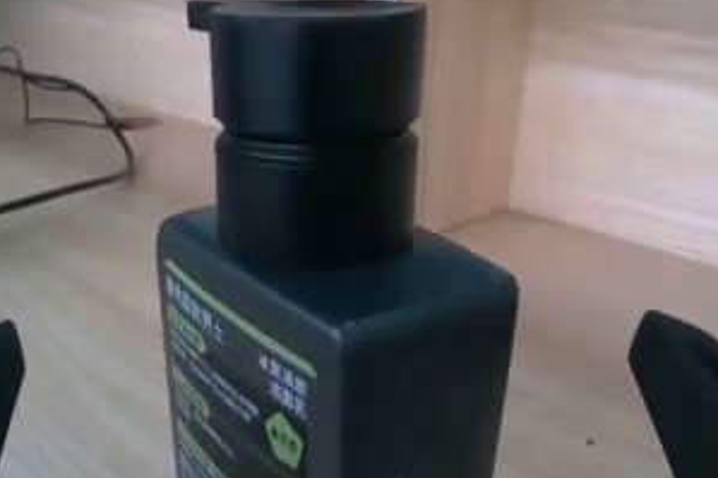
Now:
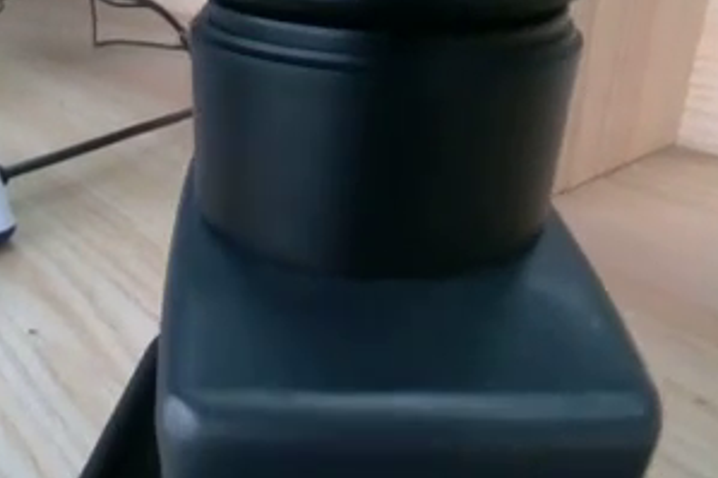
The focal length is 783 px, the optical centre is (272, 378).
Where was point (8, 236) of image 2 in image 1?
out of view
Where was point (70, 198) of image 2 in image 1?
[11, 244]
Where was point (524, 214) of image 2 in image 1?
on the gripper
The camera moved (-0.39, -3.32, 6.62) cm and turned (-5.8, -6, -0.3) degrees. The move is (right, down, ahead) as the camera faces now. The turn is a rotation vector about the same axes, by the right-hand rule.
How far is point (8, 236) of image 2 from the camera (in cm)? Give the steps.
In image 1: out of view, so can't triangulate
Depth by eye ~ 32.0 cm
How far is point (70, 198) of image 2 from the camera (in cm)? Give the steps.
In image 1: (11, 244)
Lens distortion: small
Without the rotation = (11, 244) rotated by (5.8, 6, 0.3) degrees = (96, 165)
Parallax in y = 165 - 198 = -33 px
Pixels from centre = 165 - 378 = -213 px
Depth = (focal length * move down - pixels from centre * move ahead) / parallax = (783 * (-3.32) - (-213) * 6.62) / (-33) = (-2599.56 - (-1410.06)) / (-33) = -1189.5 / (-33) = 36.0 cm
